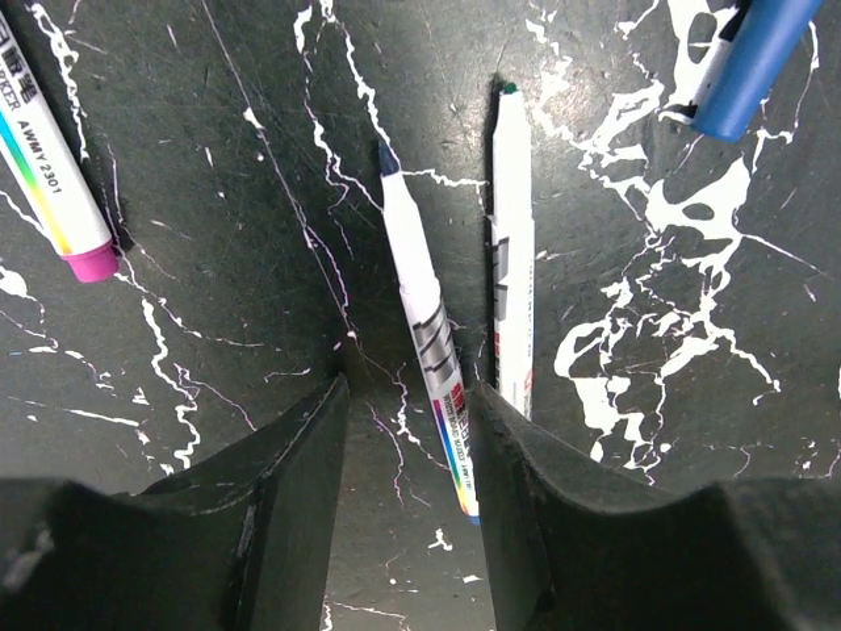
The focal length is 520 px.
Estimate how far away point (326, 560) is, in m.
0.117
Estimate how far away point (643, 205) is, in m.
0.130
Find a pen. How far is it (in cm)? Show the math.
Position in the image: (427, 321)
Endpoints: (411, 337), (450, 328)
Apparent size = √((450 - 411)² + (337 - 328)²) = 40 px
Actual size ≈ 1.0 cm
Depth = focal length × actual size / apparent size = 520 × 1.0 / 40 = 13.0 cm
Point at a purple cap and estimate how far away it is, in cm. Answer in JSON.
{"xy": [95, 266], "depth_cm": 10.8}
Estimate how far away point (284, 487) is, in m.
0.078
